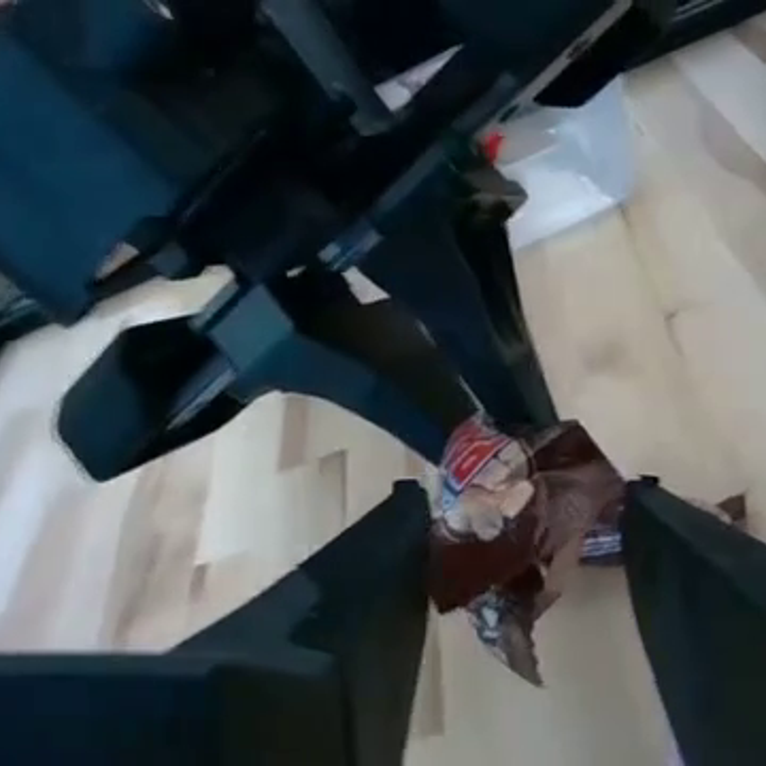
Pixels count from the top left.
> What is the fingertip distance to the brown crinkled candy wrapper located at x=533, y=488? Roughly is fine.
2 cm.
